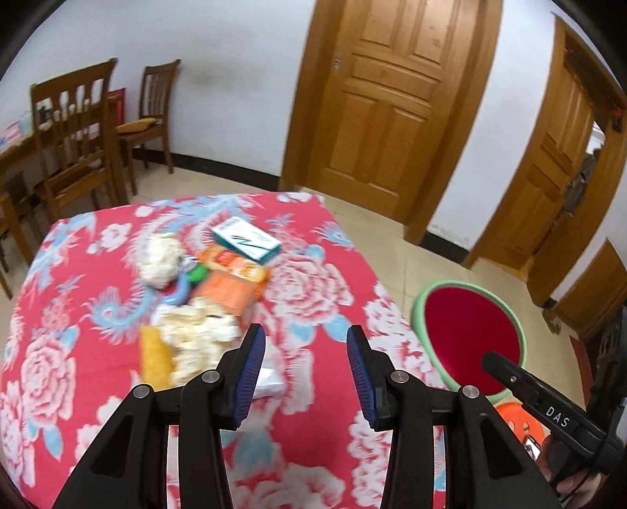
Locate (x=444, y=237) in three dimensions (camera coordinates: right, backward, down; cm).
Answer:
(86.8, -135.4, -19.3)

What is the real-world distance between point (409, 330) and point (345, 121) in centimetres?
144.6

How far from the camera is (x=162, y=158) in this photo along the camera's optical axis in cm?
162.8

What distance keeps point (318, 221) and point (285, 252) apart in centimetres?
10.7

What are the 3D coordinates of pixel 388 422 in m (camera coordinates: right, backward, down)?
(0.025, -0.061, 0.048)

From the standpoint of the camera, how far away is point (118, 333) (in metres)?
0.20

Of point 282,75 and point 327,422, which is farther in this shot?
point 282,75

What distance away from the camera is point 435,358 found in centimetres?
27.6

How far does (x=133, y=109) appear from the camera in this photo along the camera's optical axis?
4.256 ft

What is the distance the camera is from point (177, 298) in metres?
0.23

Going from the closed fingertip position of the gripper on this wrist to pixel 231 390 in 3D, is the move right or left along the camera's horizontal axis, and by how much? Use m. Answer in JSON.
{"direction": "left", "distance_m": 0.025}

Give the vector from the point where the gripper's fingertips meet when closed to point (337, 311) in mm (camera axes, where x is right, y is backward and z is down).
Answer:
(35, -150, 17)

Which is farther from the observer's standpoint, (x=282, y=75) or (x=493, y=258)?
(x=493, y=258)

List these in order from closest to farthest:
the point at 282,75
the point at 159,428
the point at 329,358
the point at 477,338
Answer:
the point at 159,428
the point at 329,358
the point at 477,338
the point at 282,75

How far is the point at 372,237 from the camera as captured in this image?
1410mm

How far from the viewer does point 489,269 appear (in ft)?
4.84

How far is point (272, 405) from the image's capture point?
0.621 ft

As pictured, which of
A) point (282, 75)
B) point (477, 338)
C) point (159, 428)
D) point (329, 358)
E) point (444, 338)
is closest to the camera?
point (159, 428)

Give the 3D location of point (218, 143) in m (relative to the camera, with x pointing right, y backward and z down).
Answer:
(-0.629, -1.459, -0.875)

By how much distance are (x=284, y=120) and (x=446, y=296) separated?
131.4 centimetres

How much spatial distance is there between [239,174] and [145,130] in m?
0.78

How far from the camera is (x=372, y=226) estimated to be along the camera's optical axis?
4.903ft

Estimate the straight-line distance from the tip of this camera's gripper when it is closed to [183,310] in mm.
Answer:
97

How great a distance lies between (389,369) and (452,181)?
1399 millimetres

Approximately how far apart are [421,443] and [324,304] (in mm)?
239

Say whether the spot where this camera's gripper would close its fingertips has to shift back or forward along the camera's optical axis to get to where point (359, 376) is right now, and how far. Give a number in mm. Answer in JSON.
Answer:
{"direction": "back", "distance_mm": 44}

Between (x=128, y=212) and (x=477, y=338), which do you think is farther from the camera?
(x=477, y=338)
